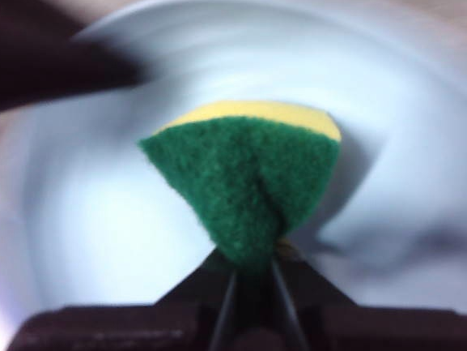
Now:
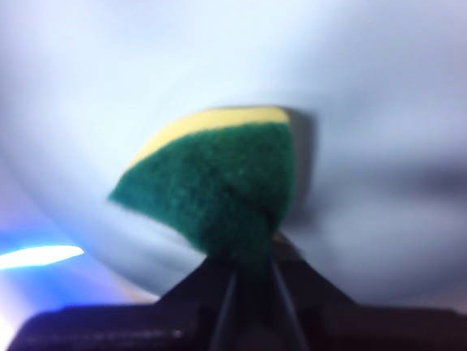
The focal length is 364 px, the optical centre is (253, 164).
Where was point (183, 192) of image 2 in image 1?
moved
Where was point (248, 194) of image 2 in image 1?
moved
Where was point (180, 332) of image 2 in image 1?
on the gripper
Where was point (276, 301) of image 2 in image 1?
on the gripper
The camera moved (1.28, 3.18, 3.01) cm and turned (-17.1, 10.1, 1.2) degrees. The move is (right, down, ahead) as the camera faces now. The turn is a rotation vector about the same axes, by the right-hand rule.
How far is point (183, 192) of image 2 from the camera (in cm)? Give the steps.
Same point in image 1: it moved, so can't triangulate
Depth by eye ≈ 11.9 cm
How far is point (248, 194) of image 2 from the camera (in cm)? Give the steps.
Same point in image 1: it moved, so can't triangulate
Depth by eye ≈ 12.0 cm
